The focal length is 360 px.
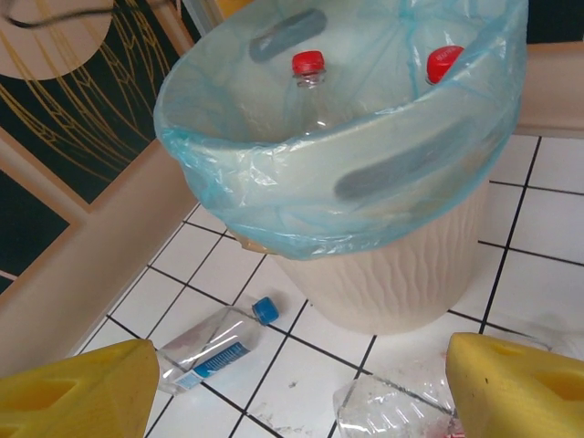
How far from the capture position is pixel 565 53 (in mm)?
450

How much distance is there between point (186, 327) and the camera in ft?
1.675

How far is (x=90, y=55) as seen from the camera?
1.816 ft

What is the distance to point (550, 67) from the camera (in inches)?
18.50

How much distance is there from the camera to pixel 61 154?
1.805 ft

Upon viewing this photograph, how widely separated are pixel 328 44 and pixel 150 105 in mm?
397

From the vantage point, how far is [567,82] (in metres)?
0.473

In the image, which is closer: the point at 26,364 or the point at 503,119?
the point at 503,119

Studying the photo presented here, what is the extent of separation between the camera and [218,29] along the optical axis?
13.30 inches

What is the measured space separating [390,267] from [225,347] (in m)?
0.240

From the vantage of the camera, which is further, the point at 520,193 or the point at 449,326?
the point at 520,193

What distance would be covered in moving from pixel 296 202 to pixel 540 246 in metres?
0.351

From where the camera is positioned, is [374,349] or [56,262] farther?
[56,262]

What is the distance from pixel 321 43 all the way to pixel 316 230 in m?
0.253

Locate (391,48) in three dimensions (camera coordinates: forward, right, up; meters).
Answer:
(0.350, 0.097, 0.170)

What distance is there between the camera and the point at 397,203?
0.209 meters

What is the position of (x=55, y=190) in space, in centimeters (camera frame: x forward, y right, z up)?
(55.3, -36.6, 5.0)

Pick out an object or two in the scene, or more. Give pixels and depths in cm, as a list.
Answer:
- crushed bottle (392, 407): 36.0 cm
- blue-green bag (274, 196): 20.5 cm
